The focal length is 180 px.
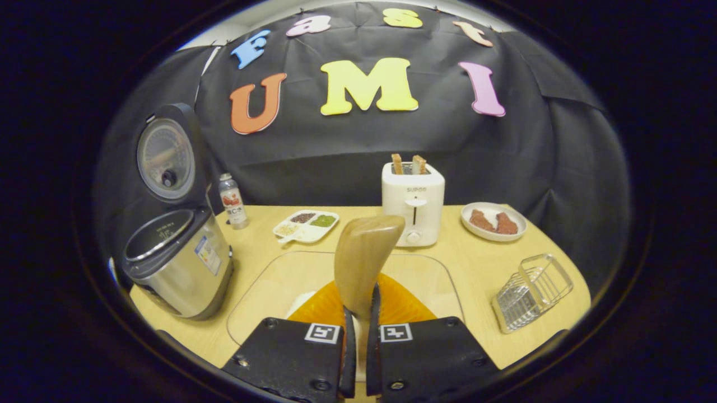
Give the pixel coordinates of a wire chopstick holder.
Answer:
(531, 291)

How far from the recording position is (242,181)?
66.3 centimetres

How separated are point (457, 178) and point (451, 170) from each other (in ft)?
0.145

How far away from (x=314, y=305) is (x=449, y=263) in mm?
330

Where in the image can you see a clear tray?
[257,291]

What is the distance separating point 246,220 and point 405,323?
60.7 centimetres

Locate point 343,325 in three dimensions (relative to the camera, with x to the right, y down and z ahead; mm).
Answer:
(-8, 69, 71)

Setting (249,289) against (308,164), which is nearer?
(249,289)

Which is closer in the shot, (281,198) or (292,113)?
(292,113)

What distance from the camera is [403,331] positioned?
59mm

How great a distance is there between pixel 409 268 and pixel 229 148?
83.7cm

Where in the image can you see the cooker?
(179, 263)

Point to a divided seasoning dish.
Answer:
(306, 225)

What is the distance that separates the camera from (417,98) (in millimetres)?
529

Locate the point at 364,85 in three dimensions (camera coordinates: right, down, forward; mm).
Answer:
(20, -488, 517)

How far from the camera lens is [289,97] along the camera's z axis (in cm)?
54.2

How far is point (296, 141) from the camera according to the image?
605 mm

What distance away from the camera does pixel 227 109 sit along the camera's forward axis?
53.4 cm

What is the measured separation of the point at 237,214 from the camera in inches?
19.19

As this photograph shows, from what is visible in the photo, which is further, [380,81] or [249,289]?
[380,81]

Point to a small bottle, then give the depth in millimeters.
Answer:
[231,200], 462 millimeters

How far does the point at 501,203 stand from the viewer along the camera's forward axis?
0.639 metres

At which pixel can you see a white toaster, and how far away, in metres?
(413, 201), 0.340 metres
